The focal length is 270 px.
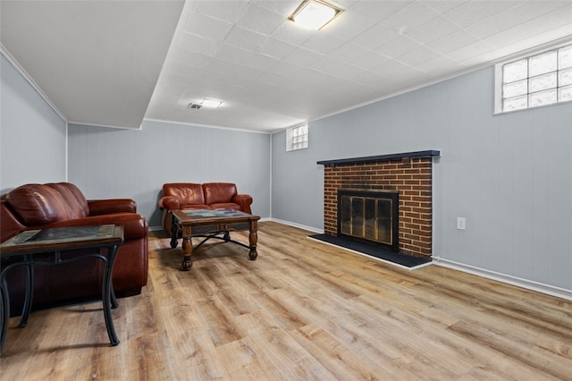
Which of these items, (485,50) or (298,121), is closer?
(485,50)

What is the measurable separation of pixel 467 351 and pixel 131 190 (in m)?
5.41

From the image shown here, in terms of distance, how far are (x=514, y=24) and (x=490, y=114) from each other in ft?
2.87

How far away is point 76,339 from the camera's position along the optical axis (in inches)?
62.9

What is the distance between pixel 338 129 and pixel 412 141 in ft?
4.66

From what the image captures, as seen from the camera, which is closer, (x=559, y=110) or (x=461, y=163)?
(x=559, y=110)

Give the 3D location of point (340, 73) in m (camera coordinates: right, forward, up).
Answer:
(0.62, 3.05, 1.31)

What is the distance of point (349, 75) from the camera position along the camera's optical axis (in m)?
3.10

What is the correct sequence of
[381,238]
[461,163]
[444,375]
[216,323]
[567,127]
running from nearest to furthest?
1. [444,375]
2. [216,323]
3. [567,127]
4. [461,163]
5. [381,238]

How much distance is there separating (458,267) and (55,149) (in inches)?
211

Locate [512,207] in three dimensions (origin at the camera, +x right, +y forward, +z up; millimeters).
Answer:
(2159, 2594, -166)

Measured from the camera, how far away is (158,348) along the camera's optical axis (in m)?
1.52

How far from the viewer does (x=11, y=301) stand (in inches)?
70.9

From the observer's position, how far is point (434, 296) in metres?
2.25

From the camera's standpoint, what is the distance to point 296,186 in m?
5.70

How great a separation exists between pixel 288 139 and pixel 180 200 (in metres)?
2.58

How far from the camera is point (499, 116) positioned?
267 cm

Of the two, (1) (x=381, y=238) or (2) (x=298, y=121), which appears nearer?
(1) (x=381, y=238)

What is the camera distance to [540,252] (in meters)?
2.41

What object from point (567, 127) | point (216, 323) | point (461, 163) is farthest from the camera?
point (461, 163)

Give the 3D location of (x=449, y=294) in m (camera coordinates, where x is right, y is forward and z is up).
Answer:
(1.38, 2.29, -0.88)

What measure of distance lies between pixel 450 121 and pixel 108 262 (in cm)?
345

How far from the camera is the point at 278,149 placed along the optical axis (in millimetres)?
6328
